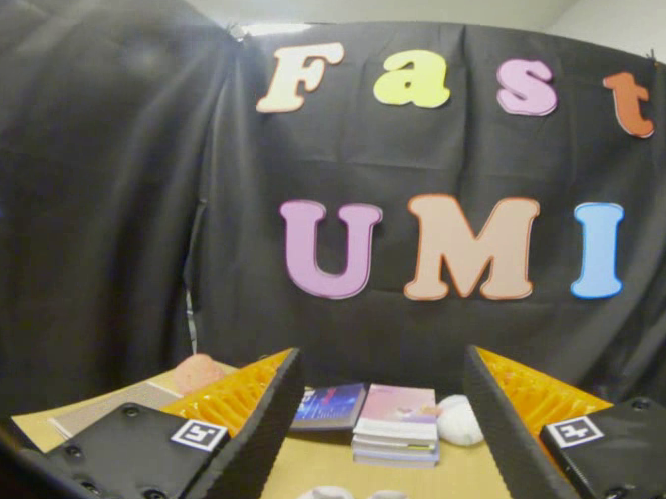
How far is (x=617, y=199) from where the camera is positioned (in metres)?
0.652

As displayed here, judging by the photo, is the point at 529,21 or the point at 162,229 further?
the point at 529,21

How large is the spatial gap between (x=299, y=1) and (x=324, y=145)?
180.5 centimetres

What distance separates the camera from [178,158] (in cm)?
98.9

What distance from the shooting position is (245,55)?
1.018m

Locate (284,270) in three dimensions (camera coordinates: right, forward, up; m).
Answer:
(-0.146, 0.973, -0.071)

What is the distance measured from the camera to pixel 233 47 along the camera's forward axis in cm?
105.7

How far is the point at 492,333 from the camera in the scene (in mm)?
791

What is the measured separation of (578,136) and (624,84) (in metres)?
0.314

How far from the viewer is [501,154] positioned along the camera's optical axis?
0.761 m

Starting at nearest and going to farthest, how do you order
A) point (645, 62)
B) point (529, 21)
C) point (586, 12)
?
point (645, 62), point (586, 12), point (529, 21)

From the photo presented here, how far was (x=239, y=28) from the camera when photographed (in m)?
1.040

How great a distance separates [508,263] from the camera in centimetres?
77.1

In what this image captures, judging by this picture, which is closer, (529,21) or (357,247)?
(357,247)

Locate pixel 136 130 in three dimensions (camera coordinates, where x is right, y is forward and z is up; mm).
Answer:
(-614, 806, 381)

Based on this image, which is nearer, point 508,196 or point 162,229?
point 508,196

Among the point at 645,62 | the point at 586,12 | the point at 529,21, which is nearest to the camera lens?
the point at 645,62

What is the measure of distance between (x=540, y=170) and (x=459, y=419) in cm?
73.4

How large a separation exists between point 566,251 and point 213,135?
1.188 meters

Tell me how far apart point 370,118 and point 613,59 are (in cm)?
86.2

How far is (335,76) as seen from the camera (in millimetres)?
909

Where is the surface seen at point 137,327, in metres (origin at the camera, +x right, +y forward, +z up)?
(-0.629, 0.887, -0.290)

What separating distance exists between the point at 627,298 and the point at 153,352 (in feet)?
4.800
